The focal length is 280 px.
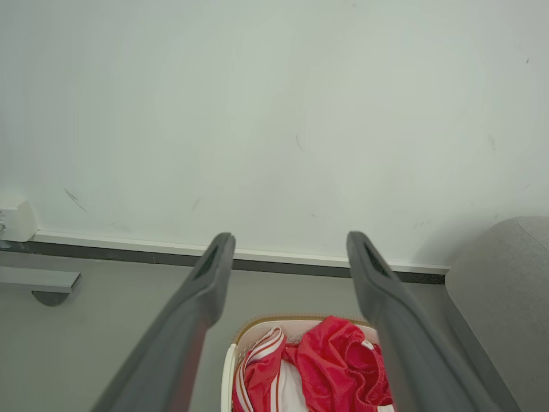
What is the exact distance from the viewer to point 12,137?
1.820 ft

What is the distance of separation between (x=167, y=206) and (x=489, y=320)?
72.9 centimetres

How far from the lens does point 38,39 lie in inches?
18.58

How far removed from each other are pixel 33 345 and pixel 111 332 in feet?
0.45

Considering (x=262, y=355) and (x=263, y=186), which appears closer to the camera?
(x=262, y=355)

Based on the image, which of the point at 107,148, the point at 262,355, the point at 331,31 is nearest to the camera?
the point at 262,355

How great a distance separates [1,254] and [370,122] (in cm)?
91.9

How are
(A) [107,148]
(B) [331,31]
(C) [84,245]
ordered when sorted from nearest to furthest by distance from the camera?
(B) [331,31], (A) [107,148], (C) [84,245]

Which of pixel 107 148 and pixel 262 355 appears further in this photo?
pixel 107 148

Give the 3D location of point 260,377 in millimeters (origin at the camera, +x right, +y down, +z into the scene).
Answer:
(-21, 256, 402)

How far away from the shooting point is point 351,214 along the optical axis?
0.69 metres

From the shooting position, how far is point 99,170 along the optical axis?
0.60 metres

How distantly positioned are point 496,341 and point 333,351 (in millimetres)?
344

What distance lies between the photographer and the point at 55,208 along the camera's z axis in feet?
2.11

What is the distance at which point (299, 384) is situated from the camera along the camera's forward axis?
428 millimetres

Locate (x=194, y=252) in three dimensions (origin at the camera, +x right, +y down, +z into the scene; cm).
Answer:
(-20.1, 11.9, 70.9)

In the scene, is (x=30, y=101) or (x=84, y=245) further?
(x=84, y=245)

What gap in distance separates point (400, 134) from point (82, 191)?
2.310 ft

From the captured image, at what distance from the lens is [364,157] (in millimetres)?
606

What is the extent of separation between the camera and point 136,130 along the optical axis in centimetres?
55.9

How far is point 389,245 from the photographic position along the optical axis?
74.7 cm

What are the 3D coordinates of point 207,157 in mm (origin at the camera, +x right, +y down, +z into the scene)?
(-139, -102, 594)

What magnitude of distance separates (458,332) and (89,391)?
0.78 m
